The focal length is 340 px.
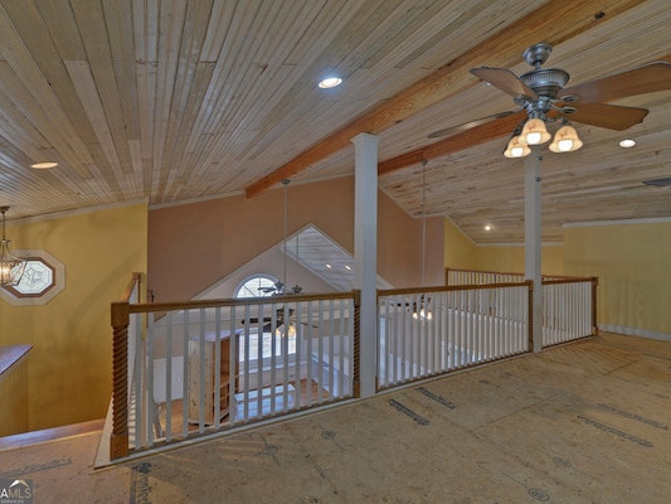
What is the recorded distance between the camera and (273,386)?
2853 millimetres

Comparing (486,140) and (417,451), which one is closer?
(417,451)

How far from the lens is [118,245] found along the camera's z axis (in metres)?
5.44

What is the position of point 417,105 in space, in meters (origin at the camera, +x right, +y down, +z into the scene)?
(0.64, -1.14, 2.60)

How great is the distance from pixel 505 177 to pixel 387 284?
3.61 metres

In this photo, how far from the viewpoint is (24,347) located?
518 centimetres

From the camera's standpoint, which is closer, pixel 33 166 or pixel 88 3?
pixel 88 3

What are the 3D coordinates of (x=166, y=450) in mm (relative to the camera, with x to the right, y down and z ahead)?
(-1156, 1375, 2467)

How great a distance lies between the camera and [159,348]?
662 centimetres

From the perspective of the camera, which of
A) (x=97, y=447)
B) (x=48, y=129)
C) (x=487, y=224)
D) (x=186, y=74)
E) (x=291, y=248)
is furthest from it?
(x=291, y=248)

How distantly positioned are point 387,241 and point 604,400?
5.27m

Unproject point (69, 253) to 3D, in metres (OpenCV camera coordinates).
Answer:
(-3.88, 0.03, 5.35)

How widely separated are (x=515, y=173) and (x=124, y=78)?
205 inches

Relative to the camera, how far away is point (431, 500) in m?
1.88

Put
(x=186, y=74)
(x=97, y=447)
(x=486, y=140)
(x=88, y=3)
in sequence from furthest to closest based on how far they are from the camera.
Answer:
(x=486, y=140) > (x=97, y=447) > (x=186, y=74) > (x=88, y=3)

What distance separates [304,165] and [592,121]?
3161mm

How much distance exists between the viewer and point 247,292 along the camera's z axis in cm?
989

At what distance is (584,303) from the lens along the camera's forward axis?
16.8 feet

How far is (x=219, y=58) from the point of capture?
1602mm

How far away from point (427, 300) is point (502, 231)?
15.8ft

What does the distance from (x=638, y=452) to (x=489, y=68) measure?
273 centimetres

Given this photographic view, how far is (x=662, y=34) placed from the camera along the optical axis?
2.05 meters

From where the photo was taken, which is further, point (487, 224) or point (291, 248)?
point (291, 248)
